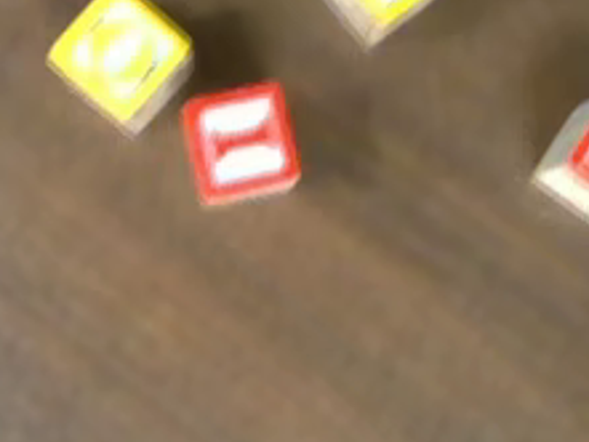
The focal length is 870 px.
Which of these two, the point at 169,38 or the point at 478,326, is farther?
the point at 478,326

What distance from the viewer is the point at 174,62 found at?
0.854 feet

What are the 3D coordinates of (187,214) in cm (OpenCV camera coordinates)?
(-3.5, -0.2, 28.9)

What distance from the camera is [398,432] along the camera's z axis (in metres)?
0.289

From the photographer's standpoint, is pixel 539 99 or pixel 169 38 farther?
pixel 539 99

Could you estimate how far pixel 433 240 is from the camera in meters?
0.293

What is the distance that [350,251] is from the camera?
0.291 meters

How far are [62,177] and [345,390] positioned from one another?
0.384 feet

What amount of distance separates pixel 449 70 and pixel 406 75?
15mm

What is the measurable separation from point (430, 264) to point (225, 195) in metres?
0.078

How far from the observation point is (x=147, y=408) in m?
0.285

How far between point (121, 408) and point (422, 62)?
0.154 meters

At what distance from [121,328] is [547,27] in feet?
0.583

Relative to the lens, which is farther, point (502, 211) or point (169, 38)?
point (502, 211)

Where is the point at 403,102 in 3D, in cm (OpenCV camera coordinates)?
(3.7, -4.0, 29.5)

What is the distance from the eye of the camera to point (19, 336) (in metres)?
0.284

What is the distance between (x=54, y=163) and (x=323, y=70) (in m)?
0.094

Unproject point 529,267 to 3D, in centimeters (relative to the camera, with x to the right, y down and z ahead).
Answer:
(8.1, 1.6, 29.4)

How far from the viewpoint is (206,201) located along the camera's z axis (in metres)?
0.261

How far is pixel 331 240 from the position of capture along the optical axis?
11.47 inches

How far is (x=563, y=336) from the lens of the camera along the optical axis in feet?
0.964
